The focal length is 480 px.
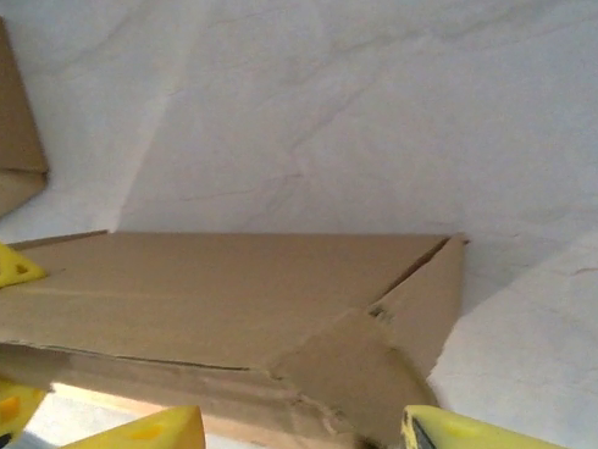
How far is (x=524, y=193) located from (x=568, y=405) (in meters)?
0.117

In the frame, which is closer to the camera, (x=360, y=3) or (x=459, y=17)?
(x=459, y=17)

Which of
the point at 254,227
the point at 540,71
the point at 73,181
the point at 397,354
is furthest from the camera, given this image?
the point at 73,181

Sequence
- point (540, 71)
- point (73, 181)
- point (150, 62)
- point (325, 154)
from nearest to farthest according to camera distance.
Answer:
1. point (540, 71)
2. point (325, 154)
3. point (150, 62)
4. point (73, 181)

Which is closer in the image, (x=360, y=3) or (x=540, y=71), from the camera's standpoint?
(x=540, y=71)

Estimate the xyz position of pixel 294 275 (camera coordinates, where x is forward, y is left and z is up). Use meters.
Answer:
(0.188, 0.002, -0.020)

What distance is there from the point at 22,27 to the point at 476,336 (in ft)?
1.524

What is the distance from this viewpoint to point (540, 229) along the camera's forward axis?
25.8 centimetres

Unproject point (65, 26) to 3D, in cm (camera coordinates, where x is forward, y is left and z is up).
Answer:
(41.8, 20.2, 17.1)

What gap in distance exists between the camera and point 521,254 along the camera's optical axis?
0.860 feet

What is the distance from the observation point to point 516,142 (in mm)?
262

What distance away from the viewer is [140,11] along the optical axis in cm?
37.8

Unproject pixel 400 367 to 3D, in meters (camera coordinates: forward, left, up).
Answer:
(0.136, -0.029, -0.041)

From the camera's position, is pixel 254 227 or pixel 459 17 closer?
pixel 459 17

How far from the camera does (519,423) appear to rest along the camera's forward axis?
26.4 centimetres

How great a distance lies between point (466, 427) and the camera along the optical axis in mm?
78

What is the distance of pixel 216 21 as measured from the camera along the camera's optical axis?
34.7 cm

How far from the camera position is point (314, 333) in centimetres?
11.5

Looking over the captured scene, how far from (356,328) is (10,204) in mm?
430

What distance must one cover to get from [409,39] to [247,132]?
0.122 m

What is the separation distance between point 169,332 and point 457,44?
9.17 inches

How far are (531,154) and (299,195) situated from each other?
14.0 cm

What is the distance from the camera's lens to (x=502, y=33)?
0.264 metres
